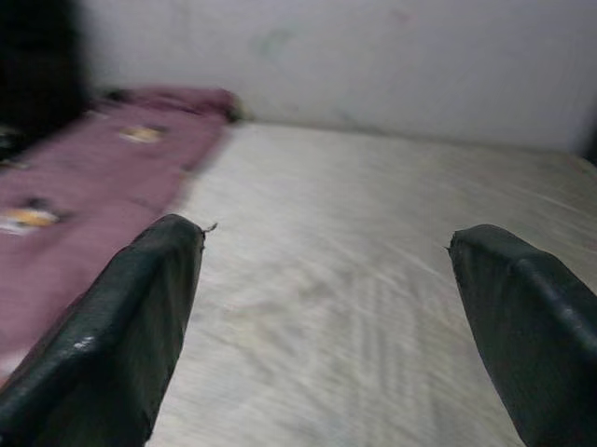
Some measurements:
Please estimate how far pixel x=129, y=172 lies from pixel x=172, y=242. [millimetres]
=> 961 millimeters.
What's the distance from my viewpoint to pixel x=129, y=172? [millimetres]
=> 948 millimeters.
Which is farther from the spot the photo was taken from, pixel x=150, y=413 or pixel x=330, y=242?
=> Pixel x=330, y=242.
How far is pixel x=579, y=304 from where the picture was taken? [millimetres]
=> 63 millimeters.
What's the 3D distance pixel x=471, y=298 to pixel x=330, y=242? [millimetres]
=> 695 millimeters.
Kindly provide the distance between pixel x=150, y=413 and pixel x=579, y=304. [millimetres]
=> 79 millimeters.
